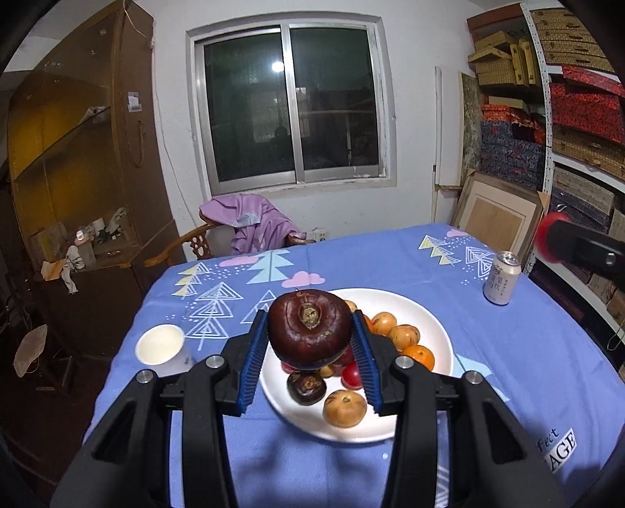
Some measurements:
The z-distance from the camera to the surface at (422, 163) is 52.1 inches.
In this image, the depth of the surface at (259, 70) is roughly 43.0 inches.
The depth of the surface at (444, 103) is 42.8 inches.
